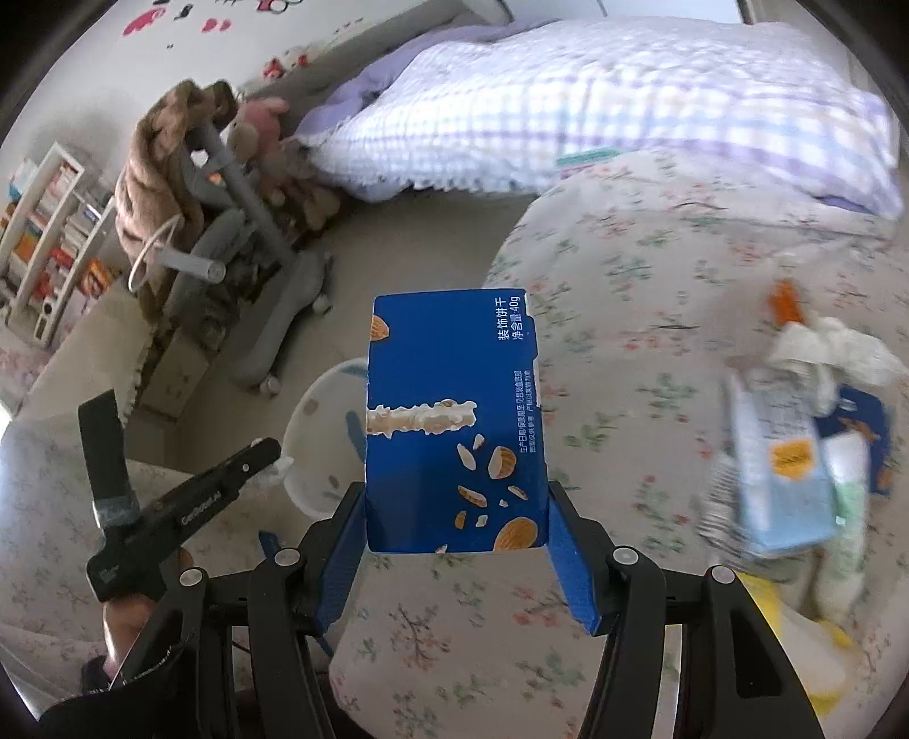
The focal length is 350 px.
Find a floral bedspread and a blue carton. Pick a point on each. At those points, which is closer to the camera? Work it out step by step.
Floral bedspread: at (648, 262), depth ≈ 25.4 cm
Blue carton: at (455, 470), depth ≈ 10.8 cm
Depths: 10.8 < 25.4
Closer to the camera: blue carton
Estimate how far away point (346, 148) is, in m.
0.806
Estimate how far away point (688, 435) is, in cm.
19.0
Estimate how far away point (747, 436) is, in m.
0.139
